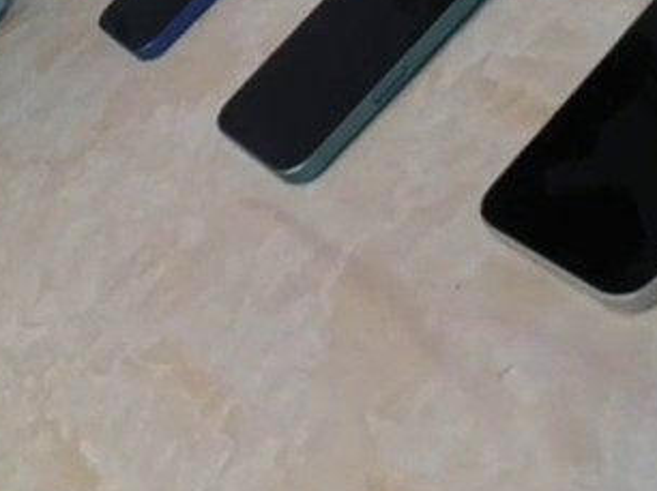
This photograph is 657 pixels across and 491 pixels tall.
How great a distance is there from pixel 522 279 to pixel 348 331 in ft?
0.191

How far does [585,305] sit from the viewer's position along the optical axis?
0.971 feet

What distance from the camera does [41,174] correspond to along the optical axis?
507mm

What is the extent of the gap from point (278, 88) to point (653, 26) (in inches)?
6.02

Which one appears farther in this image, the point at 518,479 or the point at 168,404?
the point at 168,404

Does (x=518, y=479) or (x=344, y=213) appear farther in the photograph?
(x=344, y=213)

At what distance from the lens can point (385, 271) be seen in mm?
346

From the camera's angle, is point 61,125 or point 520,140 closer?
point 520,140

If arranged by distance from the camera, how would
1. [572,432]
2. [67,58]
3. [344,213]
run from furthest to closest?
[67,58] → [344,213] → [572,432]

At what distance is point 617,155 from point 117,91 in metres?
0.278

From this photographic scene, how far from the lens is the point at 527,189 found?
1.057ft

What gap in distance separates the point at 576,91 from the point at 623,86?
0.016m

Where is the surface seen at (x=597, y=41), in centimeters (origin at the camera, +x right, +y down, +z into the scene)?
(8.9, -6.7, 35.4)

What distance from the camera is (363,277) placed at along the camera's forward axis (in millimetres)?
349

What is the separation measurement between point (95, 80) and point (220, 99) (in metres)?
0.104

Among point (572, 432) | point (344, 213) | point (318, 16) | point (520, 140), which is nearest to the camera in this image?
point (572, 432)

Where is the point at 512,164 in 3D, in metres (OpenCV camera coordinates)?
(0.056, -0.025, 0.332)

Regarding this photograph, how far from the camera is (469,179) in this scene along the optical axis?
1.146ft

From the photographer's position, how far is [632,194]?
0.298 meters

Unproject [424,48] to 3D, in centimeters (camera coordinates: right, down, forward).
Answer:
(3.5, -7.1, 39.3)

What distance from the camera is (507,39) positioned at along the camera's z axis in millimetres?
379

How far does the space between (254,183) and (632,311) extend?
0.564 feet

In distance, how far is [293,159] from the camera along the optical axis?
39.3 cm
